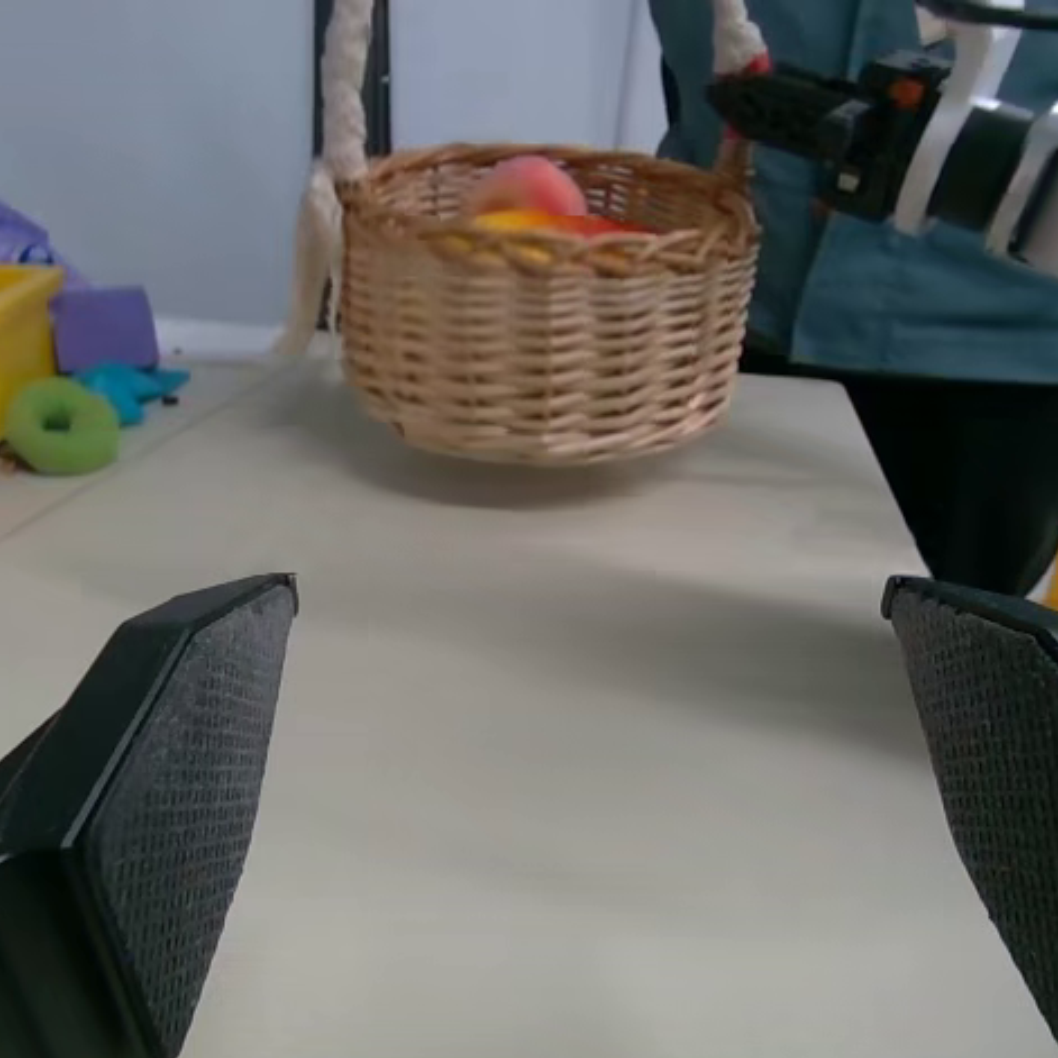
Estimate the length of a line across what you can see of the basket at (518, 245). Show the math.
Actual size ~ 20.2 cm
Edge pixels: (304, 211), (754, 283)
Apparent size = sqrt((754 - 304)**2 + (283 - 211)**2) = 456 px
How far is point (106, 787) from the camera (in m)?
0.06
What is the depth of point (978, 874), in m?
0.08
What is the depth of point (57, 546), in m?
0.36
